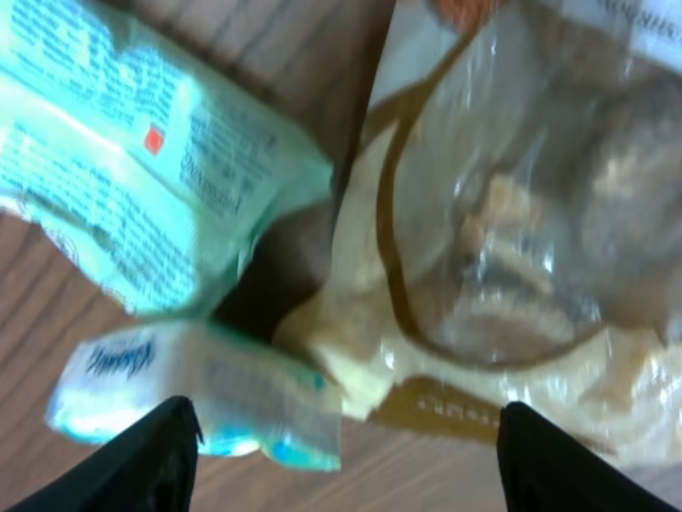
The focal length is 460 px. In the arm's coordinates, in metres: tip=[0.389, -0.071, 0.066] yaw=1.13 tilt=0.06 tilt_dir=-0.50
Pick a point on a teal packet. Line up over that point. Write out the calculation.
Teal packet: pixel (266, 400)
Going straight down, the gripper lands at: (359, 280)
Gap right in the image: about -0.026 m
Gap up in the image: about -0.023 m
Image right, in the arm's axes = (cos(yaw), sin(yaw)) = (cos(1.13), sin(1.13)) = (0.427, 0.904)
Image up, in the arm's axes = (-sin(yaw), cos(yaw)) = (-0.904, 0.427)
Move = gap right * image right + gap up * image up = -0.026 * (0.427, 0.904) + (-0.023) * (-0.904, 0.427) = (0.010, -0.033) m
Target = tip + move = (0.389, -0.071) + (0.010, -0.033) = (0.399, -0.104) m
Distance to move = sqrt(0.010^2 + (-0.033)^2) = 0.034 m
Lined up to begin with (within 0.02 m)? 0.034 >= 0.02, so no
